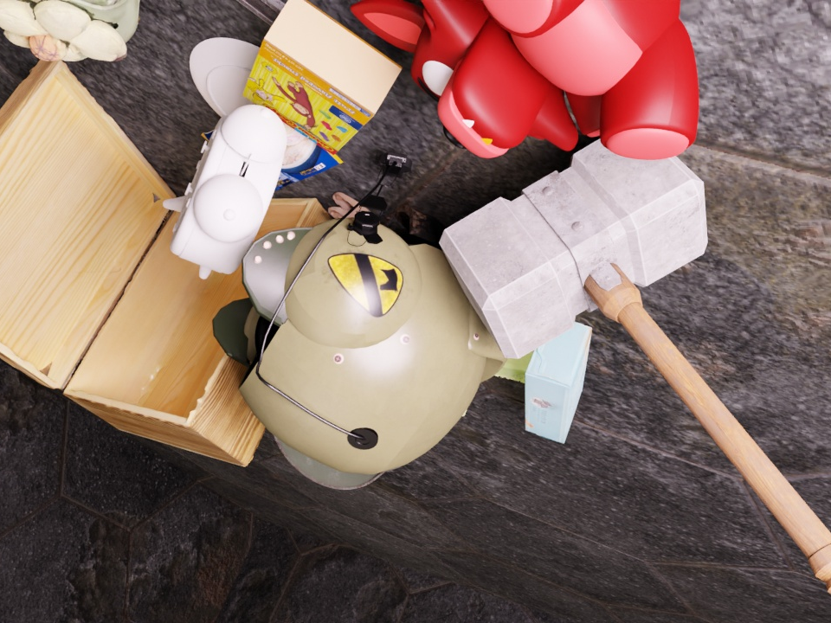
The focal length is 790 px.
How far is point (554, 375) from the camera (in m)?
0.863
